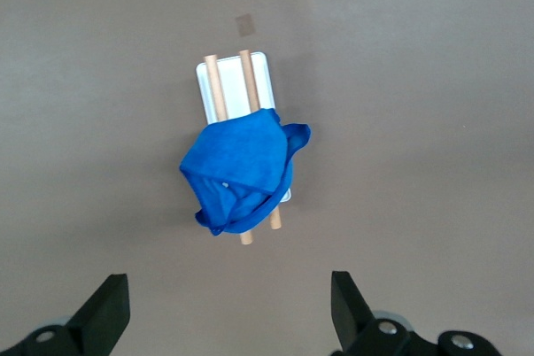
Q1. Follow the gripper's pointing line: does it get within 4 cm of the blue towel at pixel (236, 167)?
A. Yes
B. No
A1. A

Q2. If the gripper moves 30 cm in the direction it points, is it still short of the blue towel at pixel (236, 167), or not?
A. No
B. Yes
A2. A

